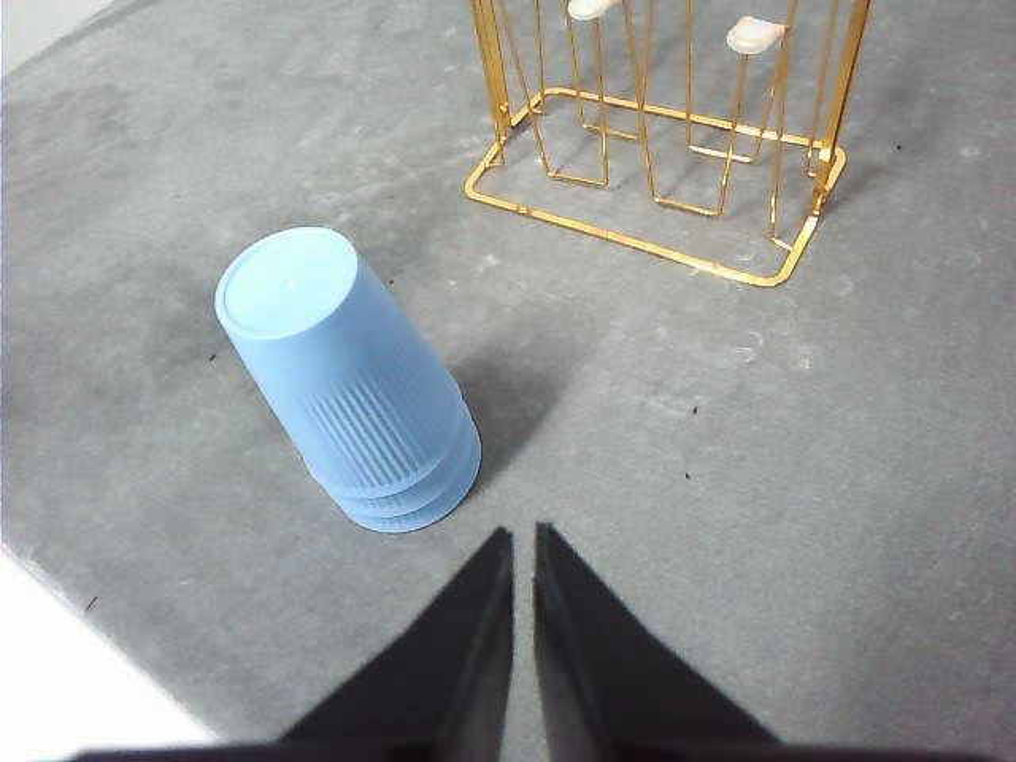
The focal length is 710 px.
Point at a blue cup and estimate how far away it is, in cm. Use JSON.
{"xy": [372, 411], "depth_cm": 29.8}
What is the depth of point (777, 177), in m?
0.419
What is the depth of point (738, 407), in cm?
37.7
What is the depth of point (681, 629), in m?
0.319
